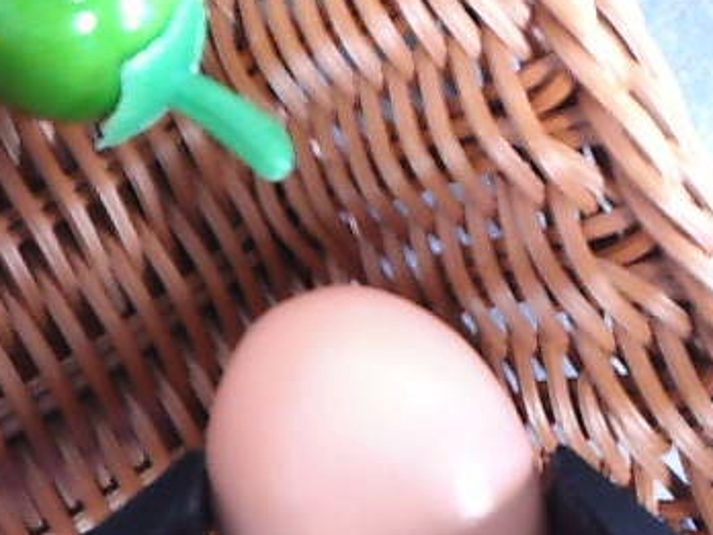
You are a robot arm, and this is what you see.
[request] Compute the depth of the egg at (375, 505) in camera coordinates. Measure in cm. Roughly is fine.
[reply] Around 11 centimeters.
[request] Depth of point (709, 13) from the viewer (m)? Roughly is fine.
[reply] Around 0.19 meters.
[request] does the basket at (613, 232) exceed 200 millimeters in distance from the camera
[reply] No.
